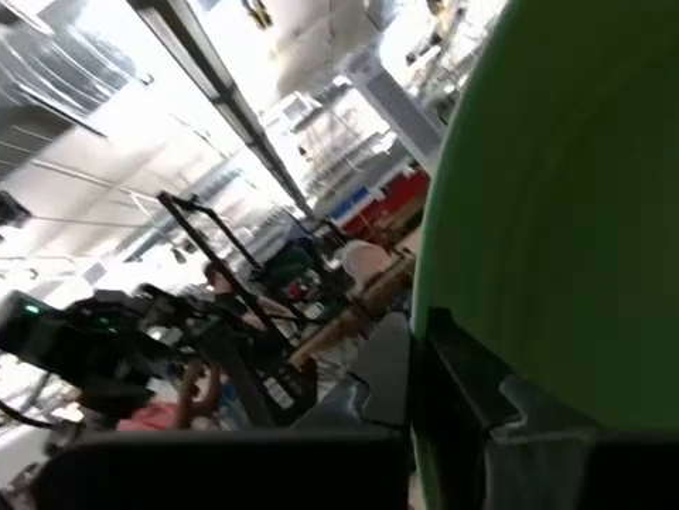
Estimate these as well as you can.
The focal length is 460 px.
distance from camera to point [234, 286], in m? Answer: Somewhere near 2.386 meters.
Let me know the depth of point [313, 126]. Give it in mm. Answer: The depth is 5000 millimeters.
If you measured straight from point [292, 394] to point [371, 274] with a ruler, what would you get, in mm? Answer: Best guess: 728 millimeters.
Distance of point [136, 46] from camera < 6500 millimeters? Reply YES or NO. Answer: YES
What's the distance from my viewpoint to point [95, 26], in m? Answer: It's roughly 2.447 meters from the lens.
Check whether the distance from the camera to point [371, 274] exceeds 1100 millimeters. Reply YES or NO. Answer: YES
